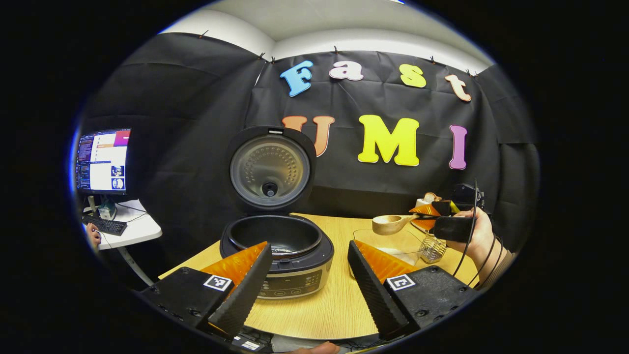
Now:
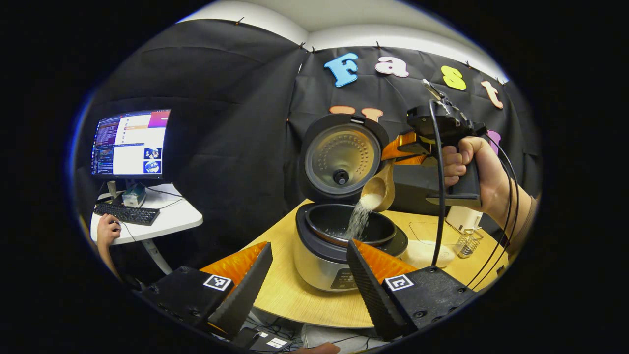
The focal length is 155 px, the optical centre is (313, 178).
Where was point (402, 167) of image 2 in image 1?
[355, 173]
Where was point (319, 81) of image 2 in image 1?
[274, 92]
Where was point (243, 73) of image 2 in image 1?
[201, 87]
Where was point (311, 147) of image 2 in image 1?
[234, 161]
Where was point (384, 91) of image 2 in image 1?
[336, 97]
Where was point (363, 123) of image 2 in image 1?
[283, 133]
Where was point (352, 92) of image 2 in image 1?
[305, 100]
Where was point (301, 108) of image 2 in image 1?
[255, 121]
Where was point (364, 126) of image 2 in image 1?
[285, 136]
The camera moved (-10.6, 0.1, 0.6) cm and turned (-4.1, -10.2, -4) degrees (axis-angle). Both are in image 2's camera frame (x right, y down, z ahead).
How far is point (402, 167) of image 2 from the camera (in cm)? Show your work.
Same point in image 1: (355, 173)
Lens distortion: too large to triangulate
Depth ~ 71.0 cm
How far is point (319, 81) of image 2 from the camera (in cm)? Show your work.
Same point in image 1: (274, 92)
Lens distortion: too large to triangulate
Depth ~ 88.8 cm
